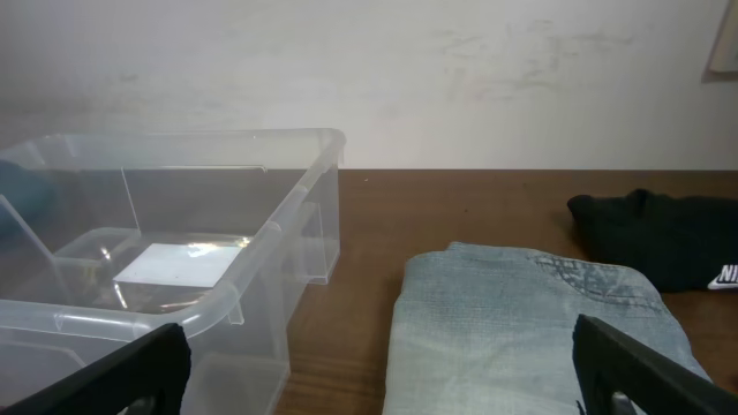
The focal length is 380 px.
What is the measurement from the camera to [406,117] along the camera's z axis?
1.941 ft

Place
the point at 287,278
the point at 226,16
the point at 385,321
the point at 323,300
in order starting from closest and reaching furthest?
1. the point at 287,278
2. the point at 385,321
3. the point at 323,300
4. the point at 226,16

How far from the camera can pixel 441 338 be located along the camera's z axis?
0.26m

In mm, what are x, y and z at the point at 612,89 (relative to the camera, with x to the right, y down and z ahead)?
(348, -165, 523)

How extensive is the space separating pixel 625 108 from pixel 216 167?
0.56 meters

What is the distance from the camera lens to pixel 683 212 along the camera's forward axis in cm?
38.9

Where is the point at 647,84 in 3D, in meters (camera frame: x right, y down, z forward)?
(0.390, -0.168, 0.513)

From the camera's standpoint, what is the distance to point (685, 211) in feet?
1.28

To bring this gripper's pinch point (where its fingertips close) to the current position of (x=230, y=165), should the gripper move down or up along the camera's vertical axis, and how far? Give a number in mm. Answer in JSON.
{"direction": "up", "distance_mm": 82}

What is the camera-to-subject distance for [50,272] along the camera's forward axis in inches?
16.99

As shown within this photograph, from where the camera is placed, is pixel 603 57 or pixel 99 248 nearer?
pixel 99 248

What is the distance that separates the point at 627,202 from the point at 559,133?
0.583 feet

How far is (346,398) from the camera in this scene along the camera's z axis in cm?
27.3

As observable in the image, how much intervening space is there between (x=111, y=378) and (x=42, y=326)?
177mm

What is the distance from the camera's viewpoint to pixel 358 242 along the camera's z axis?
0.45m

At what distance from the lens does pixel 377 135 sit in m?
0.61

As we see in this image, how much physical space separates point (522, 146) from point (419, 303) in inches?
15.71

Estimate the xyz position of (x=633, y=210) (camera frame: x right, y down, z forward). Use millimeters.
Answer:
(297, 5, 411)

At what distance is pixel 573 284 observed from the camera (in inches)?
10.84

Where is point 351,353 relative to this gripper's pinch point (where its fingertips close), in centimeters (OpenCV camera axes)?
(-1.2, 8.7, 21.4)

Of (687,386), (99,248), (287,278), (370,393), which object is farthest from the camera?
(99,248)

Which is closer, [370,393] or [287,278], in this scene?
[370,393]

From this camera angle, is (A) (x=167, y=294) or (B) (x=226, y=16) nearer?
(A) (x=167, y=294)

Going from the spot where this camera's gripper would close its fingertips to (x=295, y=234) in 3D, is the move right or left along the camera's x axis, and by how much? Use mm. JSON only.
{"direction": "left", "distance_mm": 53}

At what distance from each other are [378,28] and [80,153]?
1.401ft

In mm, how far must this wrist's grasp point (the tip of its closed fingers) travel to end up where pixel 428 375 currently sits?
167

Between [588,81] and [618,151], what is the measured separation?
0.12 meters
